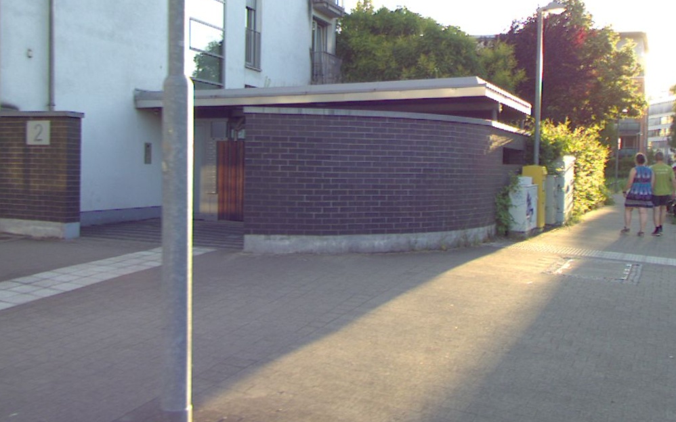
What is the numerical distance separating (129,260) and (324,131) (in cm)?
312

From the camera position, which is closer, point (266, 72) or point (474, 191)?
point (474, 191)

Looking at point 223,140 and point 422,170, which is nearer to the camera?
point 422,170

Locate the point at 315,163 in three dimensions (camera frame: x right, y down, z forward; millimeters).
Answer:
(-310, -633, 9381)

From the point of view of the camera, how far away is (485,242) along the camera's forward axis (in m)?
11.1

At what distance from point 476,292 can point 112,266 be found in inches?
169

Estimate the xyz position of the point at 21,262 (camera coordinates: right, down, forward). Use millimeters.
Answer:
(-3939, 610, 8185)

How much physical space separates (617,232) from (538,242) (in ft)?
10.9

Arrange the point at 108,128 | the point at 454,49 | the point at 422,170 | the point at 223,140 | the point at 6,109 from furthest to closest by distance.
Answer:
the point at 454,49
the point at 223,140
the point at 108,128
the point at 6,109
the point at 422,170

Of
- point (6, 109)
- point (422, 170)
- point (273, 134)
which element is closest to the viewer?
point (273, 134)

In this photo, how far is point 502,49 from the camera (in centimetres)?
2317

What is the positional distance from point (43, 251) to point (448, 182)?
5.94 meters

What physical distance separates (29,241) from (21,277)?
305cm

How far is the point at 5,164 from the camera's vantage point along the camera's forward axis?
1084 centimetres

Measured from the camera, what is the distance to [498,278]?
791 centimetres

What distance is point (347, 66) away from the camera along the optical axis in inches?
1046

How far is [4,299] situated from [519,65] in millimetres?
21358

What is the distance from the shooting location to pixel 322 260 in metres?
8.84

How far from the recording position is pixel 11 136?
422 inches

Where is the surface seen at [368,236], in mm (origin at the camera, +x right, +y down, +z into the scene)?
(436, 346, 9678)

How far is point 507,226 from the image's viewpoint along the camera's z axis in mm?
12167

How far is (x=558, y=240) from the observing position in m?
11.9

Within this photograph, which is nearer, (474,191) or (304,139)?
(304,139)
